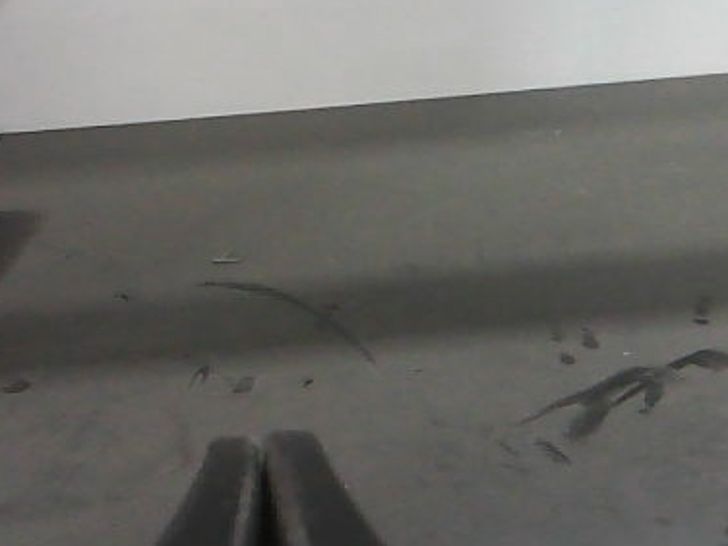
- Give me the range from the camera to point (436,221).
a. 43 cm b. 15 cm c. 26 cm d. 72 cm
- d
- Point (151,363) or point (504,262): which one is farther away from the camera?
a. point (504,262) b. point (151,363)
- a
- Depth of point (514,463) from the viewer?
a. 45 cm b. 82 cm c. 24 cm
- a
- What distance separates point (28,440) from the camera?
a. 46 cm b. 72 cm
- a
- Please tell me whether point (634,504) or point (510,198) is farther from the camera.
a. point (510,198) b. point (634,504)
- a
- Say how far point (514,463) is from point (151,363).
a. 38 cm b. 11 cm c. 68 cm d. 21 cm
- d
